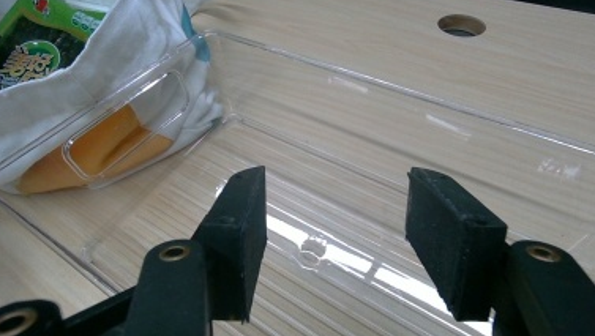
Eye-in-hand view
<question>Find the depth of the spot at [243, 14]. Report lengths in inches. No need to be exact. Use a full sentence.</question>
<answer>Along the camera's viewing axis, the spot at [243, 14] is 16 inches out.</answer>
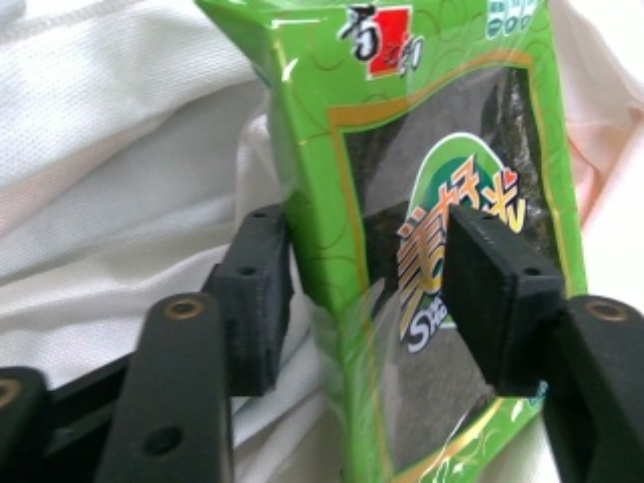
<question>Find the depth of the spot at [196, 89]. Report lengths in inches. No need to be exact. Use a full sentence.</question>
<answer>Along the camera's viewing axis, the spot at [196, 89] is 4 inches out.</answer>
